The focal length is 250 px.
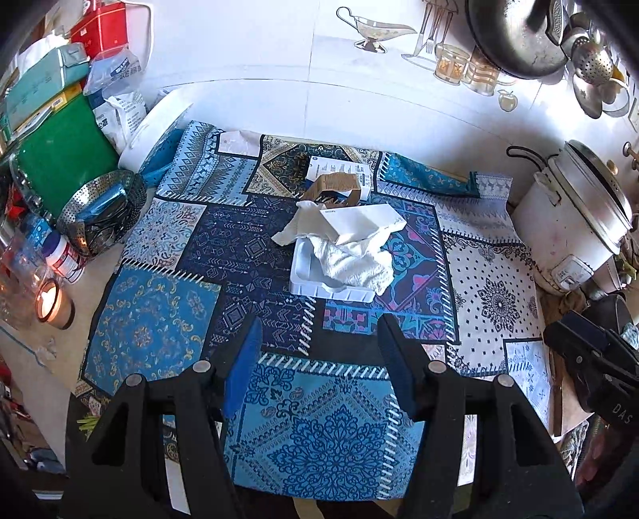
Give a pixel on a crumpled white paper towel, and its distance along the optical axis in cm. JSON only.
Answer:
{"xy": [356, 265], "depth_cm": 29.8}

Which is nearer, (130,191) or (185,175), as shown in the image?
(130,191)

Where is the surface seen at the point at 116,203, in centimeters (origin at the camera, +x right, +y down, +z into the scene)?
(-32.2, -8.6, 28.2)

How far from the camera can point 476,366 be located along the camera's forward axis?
26.4 cm

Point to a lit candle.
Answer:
(49, 301)

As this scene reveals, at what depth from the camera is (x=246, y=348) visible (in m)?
0.087

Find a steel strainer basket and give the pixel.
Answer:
(101, 211)

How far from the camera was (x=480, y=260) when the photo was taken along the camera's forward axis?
14.59 inches

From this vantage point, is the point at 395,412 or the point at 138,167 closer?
the point at 395,412

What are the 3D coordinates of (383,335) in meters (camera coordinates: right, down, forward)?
(0.027, 0.033, 0.101)

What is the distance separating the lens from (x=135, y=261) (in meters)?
0.295

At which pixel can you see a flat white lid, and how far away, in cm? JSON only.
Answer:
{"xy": [363, 221], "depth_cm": 32.4}

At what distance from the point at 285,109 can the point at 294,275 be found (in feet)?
0.994

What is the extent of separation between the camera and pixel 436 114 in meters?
0.347

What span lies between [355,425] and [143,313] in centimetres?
29.2

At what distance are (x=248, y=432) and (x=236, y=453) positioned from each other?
0.098 feet

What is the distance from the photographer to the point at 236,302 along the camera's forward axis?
286 mm

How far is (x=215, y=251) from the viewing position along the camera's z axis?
32.3 cm

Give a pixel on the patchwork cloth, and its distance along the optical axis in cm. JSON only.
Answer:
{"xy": [167, 331], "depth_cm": 25.1}

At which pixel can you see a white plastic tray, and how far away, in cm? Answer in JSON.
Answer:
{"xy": [309, 275], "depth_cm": 30.5}

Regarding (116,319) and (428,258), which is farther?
(428,258)

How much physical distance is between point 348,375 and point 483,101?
0.482 m

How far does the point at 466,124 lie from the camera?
0.346 meters
